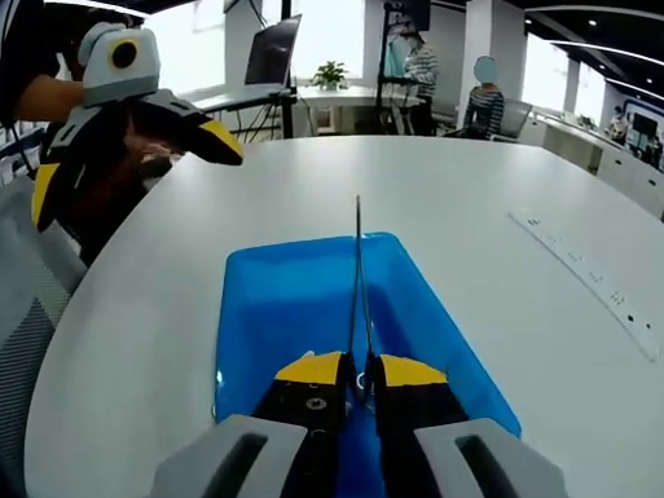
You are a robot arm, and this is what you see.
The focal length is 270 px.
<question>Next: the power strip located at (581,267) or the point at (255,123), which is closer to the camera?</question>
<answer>The power strip located at (581,267).</answer>
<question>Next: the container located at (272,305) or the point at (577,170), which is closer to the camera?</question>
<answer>The container located at (272,305).</answer>
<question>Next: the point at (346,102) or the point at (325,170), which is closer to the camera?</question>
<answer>The point at (325,170).</answer>
